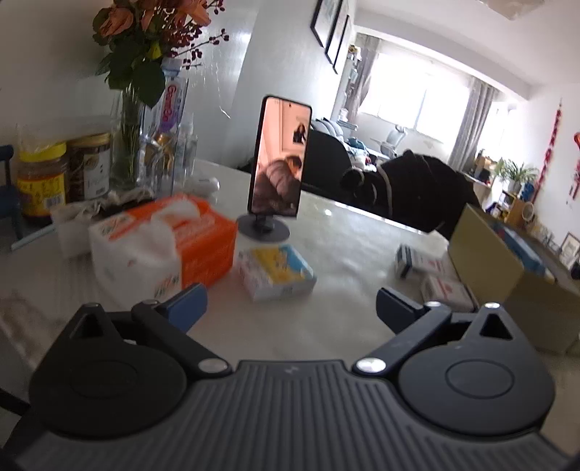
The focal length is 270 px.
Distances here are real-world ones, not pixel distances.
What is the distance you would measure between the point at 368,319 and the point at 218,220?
0.662ft

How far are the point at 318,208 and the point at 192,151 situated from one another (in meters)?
0.280

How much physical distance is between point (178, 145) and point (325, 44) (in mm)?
1857

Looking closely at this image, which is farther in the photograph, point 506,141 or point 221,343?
point 506,141

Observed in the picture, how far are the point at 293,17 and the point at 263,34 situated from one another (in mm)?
347

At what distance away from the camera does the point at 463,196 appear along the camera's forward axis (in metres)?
1.025

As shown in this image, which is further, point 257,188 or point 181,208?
point 257,188

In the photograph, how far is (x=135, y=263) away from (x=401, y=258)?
36.3cm

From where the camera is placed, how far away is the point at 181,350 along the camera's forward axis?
6.5cm

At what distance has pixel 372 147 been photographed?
4.446 m

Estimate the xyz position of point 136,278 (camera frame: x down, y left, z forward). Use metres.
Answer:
(0.041, 0.116, 0.175)

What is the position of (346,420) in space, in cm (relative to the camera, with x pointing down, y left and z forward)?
(3.7, -1.0, 4.0)

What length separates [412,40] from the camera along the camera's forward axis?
2886 millimetres

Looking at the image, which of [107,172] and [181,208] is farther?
[107,172]

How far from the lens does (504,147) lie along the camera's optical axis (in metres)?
3.237

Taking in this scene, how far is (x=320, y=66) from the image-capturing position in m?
1.967

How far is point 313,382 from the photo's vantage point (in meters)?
0.052

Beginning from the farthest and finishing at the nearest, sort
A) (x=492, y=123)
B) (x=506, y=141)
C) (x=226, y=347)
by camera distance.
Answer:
1. (x=492, y=123)
2. (x=506, y=141)
3. (x=226, y=347)

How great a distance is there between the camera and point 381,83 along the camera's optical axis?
4.079m

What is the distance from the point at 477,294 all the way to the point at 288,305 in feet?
1.000

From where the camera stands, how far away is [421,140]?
4283 millimetres

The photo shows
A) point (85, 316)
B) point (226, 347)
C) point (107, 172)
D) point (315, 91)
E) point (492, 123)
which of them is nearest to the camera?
point (85, 316)

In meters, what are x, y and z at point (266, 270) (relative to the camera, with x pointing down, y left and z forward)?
(0.051, 0.028, 0.292)
